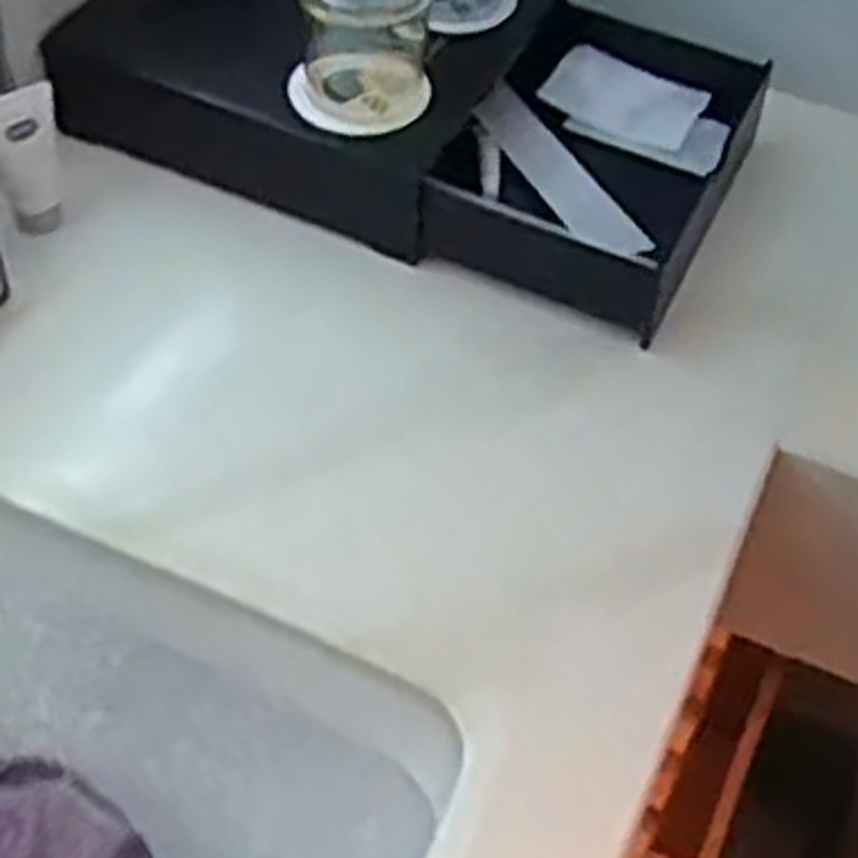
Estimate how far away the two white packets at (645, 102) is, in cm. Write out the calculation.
Edge pixels: (548, 76), (725, 147)
Physical size ≈ 13.0 cm
Size in pixels = √((725 - 548)² + (147 - 76)²) = 191 px
Focal length ≈ 1350 px
Depth = focal length · physical size / size in pixels = 1350 · 13.0 / 191 = 91.9 cm
